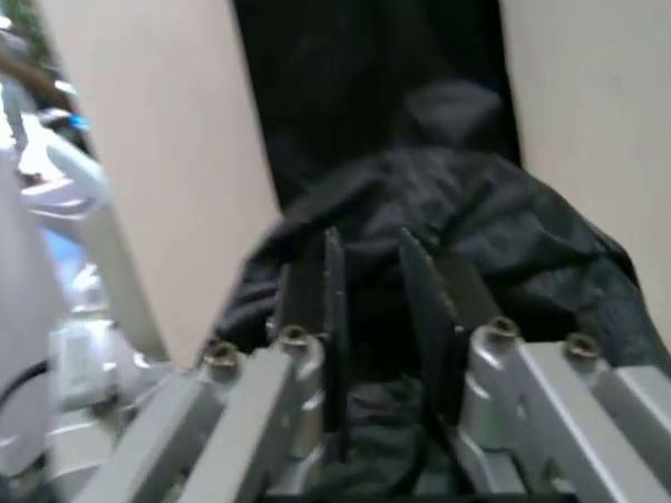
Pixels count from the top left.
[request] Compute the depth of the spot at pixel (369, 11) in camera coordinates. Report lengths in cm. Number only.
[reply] 38.6
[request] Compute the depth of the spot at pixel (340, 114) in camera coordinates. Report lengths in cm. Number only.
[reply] 43.0
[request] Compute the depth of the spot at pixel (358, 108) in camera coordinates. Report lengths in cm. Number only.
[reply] 42.2
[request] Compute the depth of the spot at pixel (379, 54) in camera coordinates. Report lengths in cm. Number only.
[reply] 39.5
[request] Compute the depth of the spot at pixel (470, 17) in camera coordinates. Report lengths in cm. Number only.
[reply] 35.1
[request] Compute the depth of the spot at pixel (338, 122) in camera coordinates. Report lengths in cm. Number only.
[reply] 43.3
